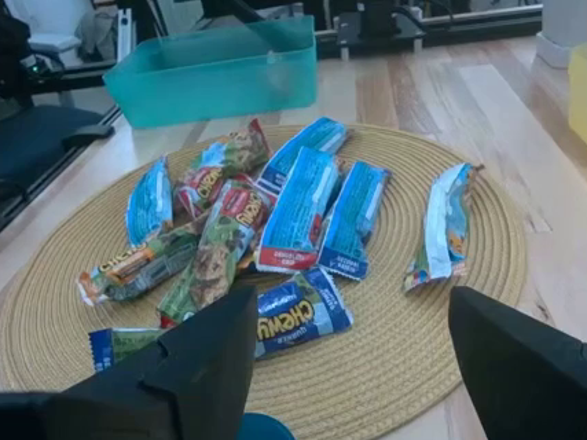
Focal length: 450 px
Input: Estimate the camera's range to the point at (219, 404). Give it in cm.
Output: Around 7.7 cm.
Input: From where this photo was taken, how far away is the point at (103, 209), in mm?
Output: I'd estimate 413 mm.
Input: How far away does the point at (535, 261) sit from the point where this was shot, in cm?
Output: About 26.7 cm.
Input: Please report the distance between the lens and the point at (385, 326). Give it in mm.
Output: The depth is 242 mm.
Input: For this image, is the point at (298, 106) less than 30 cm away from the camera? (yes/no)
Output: no
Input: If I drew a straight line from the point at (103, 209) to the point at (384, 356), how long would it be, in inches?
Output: 11.8 in or so.
